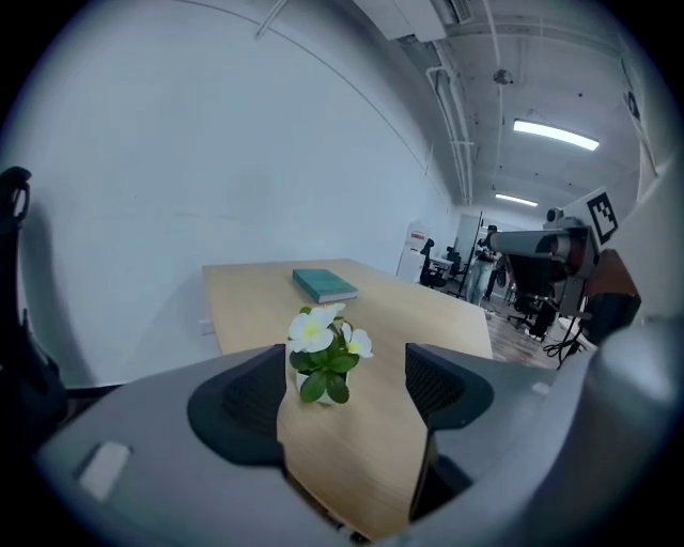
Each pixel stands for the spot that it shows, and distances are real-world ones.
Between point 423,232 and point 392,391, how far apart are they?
2202mm

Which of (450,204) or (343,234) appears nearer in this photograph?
(343,234)

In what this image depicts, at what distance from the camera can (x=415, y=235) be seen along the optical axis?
2.102m

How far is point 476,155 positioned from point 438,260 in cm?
294.4

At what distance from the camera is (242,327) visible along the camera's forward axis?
1.022ft

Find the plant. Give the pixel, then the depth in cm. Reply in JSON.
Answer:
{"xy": [324, 358], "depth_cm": 14.9}

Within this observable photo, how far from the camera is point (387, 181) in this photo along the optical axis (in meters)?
1.432

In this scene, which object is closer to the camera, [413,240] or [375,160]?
[375,160]

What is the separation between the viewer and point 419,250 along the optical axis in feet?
6.986

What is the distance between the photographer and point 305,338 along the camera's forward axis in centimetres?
16.4

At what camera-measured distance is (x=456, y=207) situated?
14.488 ft

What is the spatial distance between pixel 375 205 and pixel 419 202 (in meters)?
1.210

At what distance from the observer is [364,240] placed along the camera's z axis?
145.5 centimetres

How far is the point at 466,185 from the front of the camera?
10.194 ft

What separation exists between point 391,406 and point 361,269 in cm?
86.2

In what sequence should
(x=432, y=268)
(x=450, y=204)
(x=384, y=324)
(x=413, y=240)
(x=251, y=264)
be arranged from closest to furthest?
(x=384, y=324) < (x=251, y=264) < (x=413, y=240) < (x=432, y=268) < (x=450, y=204)

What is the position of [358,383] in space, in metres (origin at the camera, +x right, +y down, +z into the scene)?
(0.024, 0.189, 0.241)

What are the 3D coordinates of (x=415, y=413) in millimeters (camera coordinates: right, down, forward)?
(109, 220, 188)
